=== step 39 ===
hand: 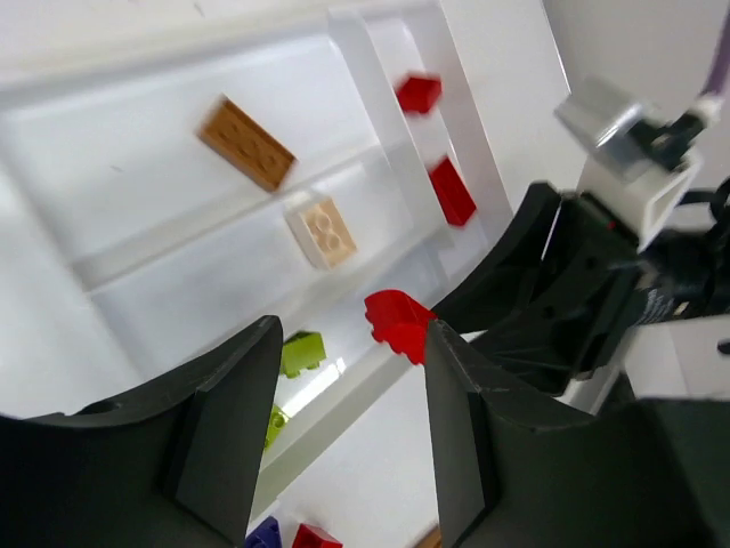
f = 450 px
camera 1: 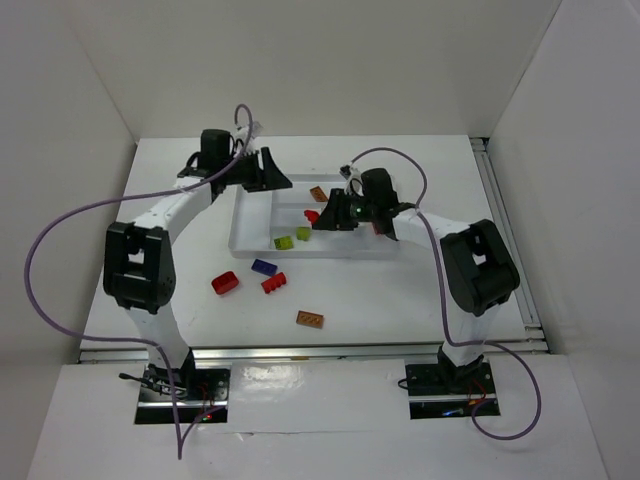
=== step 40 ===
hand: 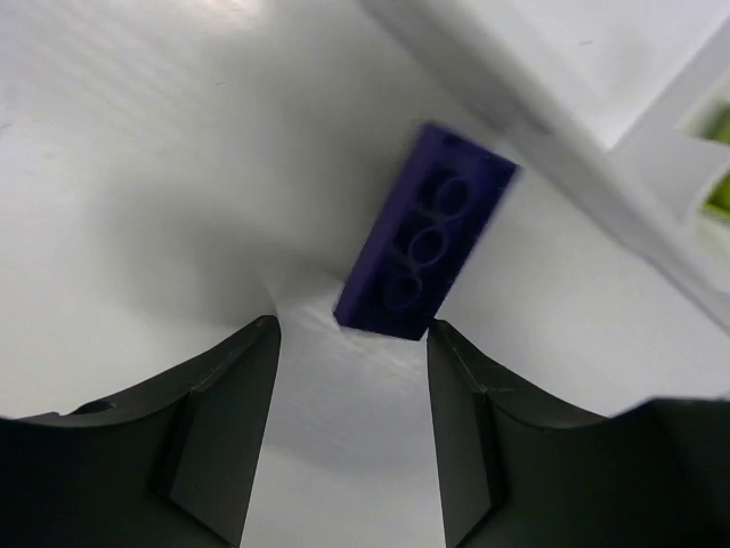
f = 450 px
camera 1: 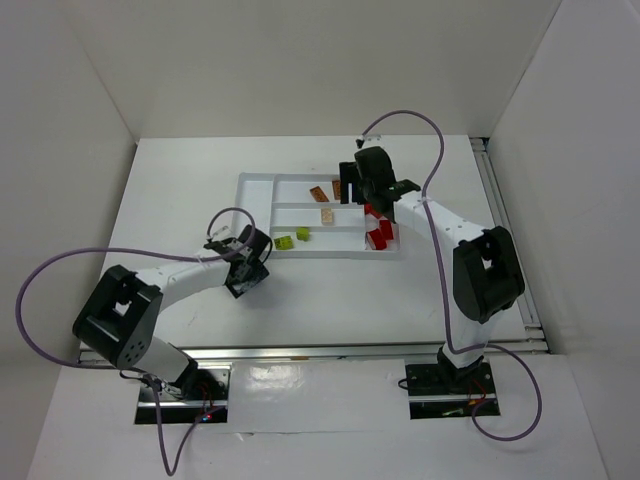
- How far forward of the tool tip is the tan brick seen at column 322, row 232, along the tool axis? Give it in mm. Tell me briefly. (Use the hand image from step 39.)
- 148 mm along the approach axis.
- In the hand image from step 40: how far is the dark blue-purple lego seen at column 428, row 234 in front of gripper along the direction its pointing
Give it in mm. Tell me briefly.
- 10 mm.
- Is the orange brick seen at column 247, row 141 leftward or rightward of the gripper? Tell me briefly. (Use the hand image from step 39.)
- Pretty sure it's left.
